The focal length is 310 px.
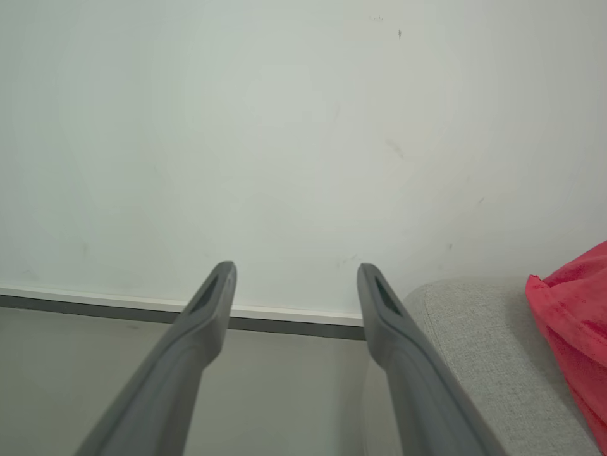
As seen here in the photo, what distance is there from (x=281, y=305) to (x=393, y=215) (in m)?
0.31

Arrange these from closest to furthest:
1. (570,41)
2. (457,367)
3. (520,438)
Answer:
(520,438), (457,367), (570,41)

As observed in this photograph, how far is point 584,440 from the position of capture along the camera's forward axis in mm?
173

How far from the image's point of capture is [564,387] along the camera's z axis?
0.20 metres

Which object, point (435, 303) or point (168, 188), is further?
point (168, 188)

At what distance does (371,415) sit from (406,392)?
0.36 metres

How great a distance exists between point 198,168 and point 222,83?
0.489ft

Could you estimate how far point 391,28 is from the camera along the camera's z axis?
45.2 centimetres

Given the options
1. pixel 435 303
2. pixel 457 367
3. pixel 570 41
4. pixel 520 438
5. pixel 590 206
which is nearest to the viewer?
pixel 520 438

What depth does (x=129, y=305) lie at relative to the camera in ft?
2.29

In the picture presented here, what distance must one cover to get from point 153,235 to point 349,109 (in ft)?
1.47

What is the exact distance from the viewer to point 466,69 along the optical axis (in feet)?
1.52

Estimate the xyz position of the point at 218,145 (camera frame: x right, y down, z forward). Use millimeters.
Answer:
(-147, -141, 543)

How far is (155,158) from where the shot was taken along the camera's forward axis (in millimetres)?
562

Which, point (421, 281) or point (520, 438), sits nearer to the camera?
point (520, 438)

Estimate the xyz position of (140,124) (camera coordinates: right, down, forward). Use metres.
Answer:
(-0.280, -0.177, 0.539)

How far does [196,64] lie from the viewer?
494 millimetres

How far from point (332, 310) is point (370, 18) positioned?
0.52 m

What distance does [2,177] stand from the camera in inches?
23.75

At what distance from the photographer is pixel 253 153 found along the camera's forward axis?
0.54 metres

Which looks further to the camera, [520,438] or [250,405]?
[250,405]

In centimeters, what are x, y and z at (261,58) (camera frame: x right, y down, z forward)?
(-6.4, -25.5, 48.3)

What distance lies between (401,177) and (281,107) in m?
0.23
